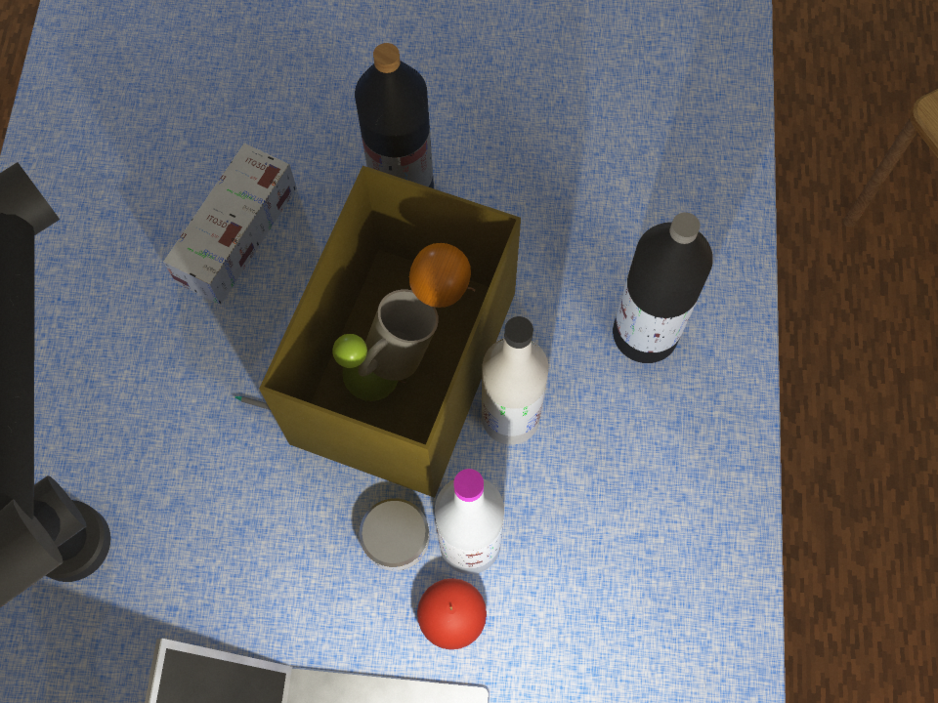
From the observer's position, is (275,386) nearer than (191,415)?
Yes

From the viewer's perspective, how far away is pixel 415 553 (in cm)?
137.9

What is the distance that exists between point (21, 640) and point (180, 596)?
0.640 ft

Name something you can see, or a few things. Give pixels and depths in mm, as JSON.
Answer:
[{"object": "box", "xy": [231, 224], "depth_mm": 1501}, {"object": "can", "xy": [394, 534], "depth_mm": 1387}]

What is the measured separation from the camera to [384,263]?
5.092 feet

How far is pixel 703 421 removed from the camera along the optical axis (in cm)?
147.3

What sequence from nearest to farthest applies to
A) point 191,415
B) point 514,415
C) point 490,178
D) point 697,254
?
point 697,254 → point 514,415 → point 191,415 → point 490,178

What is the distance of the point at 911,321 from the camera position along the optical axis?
253.0 centimetres

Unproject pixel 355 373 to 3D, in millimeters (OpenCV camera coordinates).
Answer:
(-142, 27, 1421)

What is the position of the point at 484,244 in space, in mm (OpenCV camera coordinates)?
(19, -134, 1425)

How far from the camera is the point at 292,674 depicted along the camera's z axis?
4.433 ft

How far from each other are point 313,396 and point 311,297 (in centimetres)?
20.4

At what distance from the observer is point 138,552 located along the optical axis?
4.646 feet

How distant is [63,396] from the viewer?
4.886ft

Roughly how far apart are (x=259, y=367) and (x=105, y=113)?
462 mm

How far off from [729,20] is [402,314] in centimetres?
70.6

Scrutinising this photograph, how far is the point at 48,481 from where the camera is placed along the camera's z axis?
1.291m

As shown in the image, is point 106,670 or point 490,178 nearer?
point 106,670
